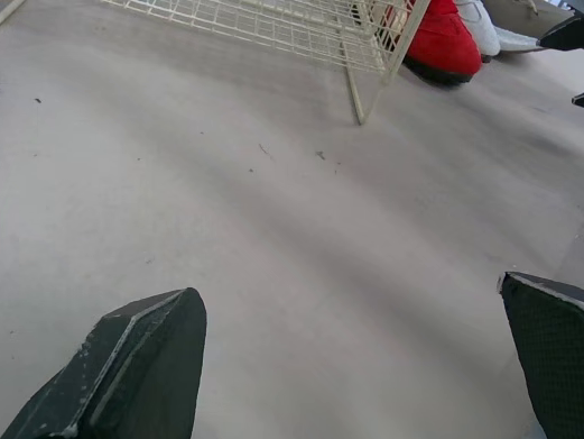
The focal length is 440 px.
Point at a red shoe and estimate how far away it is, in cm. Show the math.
Location: (442, 55)
Opposite edges: (434, 80), (461, 21)
Size in pixels = sqrt((461 - 434)**2 + (80 - 21)**2) = 65 px
Actual size ~ 5.6 cm
Depth = focal length * actual size / size in pixels = 440 * 5.6 / 65 = 37.9 cm
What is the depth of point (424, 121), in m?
0.319
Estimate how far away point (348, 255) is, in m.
0.203
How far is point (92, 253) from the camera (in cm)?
16.2
